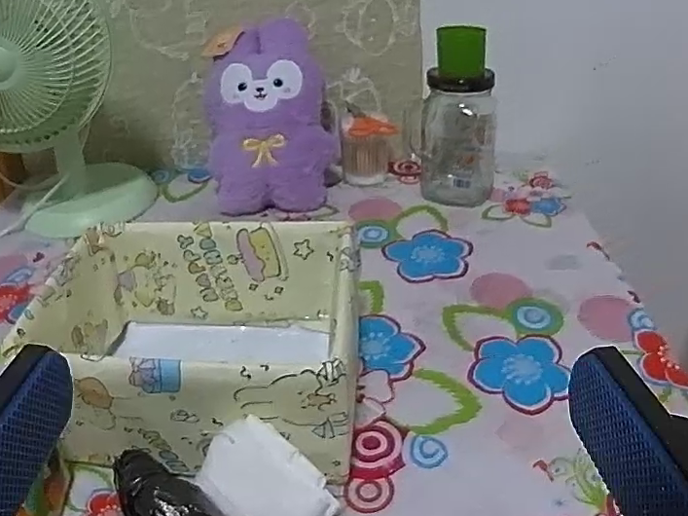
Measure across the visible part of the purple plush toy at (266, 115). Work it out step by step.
Real span ~ 12.6 cm
Endpoints: (208, 120), (321, 112)
Span in the image = sqrt((321 - 208)**2 + (120 - 112)**2) = 113 px
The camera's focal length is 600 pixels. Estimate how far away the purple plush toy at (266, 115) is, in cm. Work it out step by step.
Depth = focal length * real span / span in the image = 600 * 12.6 / 113 = 66.9 cm
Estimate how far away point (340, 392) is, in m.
0.285
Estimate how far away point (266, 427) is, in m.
0.280
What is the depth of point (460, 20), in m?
0.694
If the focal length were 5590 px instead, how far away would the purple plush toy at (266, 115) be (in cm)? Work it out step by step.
Depth = focal length * real span / span in the image = 5590 * 12.6 / 113 = 623.3 cm
